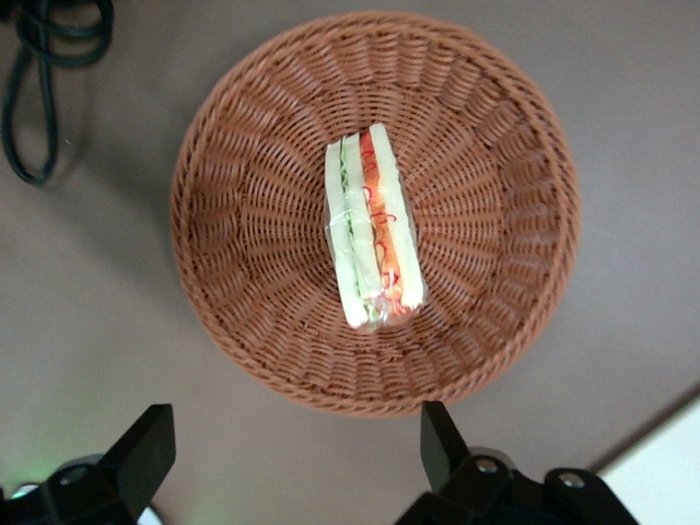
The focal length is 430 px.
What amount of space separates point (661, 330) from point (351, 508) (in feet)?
1.109

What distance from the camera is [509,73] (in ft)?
0.957

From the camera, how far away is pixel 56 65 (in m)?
0.339

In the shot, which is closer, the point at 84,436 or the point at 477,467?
the point at 477,467

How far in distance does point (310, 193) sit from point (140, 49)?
17.9 centimetres

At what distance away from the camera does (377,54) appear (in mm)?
309

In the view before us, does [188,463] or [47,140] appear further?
[188,463]

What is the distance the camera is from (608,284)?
1.209 feet

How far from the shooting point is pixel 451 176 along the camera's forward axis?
1.118 ft

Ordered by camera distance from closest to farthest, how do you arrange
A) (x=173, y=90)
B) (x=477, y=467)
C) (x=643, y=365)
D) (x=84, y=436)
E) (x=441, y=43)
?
(x=477, y=467) → (x=441, y=43) → (x=173, y=90) → (x=643, y=365) → (x=84, y=436)

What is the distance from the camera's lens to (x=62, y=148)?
0.361m

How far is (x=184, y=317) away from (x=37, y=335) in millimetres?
145

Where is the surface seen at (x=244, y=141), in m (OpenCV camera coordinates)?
(-0.085, -0.100, 0.333)

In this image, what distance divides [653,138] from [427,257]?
206mm

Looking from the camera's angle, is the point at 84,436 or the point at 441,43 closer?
the point at 441,43

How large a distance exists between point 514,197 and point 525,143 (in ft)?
0.139

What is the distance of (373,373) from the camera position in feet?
1.166

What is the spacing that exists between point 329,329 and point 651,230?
28.6cm

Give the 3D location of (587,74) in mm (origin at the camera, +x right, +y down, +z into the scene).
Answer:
(185, -153, 333)

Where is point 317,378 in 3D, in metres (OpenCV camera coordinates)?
(-0.029, 0.092, 0.352)

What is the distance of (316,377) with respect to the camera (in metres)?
0.352

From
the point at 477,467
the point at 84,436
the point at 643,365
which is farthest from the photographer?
the point at 84,436

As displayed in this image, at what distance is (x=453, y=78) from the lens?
1.017 ft
